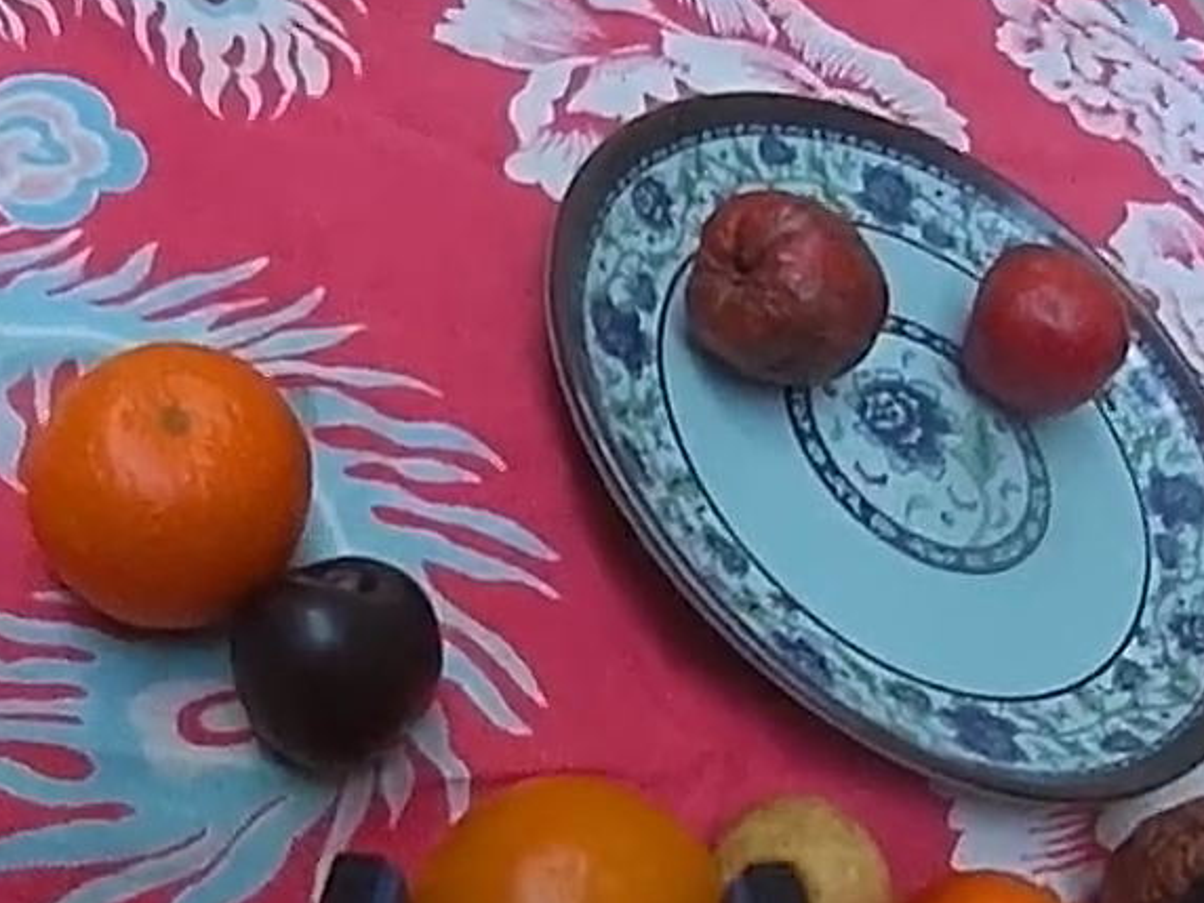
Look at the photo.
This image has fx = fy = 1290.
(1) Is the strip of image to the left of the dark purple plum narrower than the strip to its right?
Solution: yes
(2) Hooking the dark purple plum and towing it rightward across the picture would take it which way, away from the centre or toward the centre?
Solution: toward the centre
